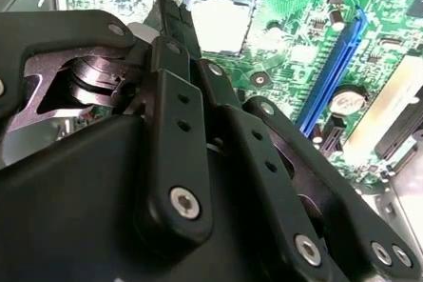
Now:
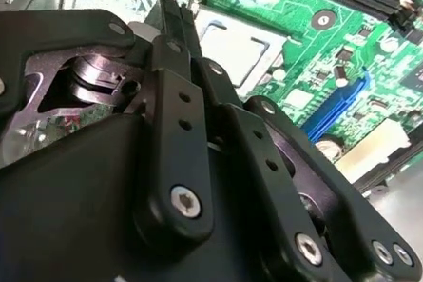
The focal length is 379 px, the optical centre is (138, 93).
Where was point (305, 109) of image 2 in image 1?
[314, 63]
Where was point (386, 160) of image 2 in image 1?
[416, 100]
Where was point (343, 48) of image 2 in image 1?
out of view
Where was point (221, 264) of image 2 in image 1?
on the gripper
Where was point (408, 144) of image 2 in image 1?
out of view
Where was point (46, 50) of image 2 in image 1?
on the gripper
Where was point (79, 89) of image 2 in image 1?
moved
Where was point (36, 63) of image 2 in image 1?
on the gripper
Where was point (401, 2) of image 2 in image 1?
out of view
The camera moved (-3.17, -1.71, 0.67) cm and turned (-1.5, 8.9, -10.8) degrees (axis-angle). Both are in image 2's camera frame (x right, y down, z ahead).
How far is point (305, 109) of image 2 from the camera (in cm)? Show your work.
In image 1: (314, 63)
Lens distortion: small
With the camera's turn undone = (314, 63) rotated by (1.5, -8.9, 10.8) degrees = (250, 81)
Parallax in x = 250 - 305 = -55 px
Pixels from centre = 250 - 138 = 112 px
Depth = (focal length * move right - pixels from centre * move ahead) / parallax = (379 * (-3.17) - 112 * 0.67) / (-55) = (-1201.43 - 75.04) / (-55) = -1276.47 / (-55) = 23.2 cm
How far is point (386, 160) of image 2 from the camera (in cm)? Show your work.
In image 1: (416, 100)
Lens distortion: too large to triangulate
Estimated depth: about 23.9 cm
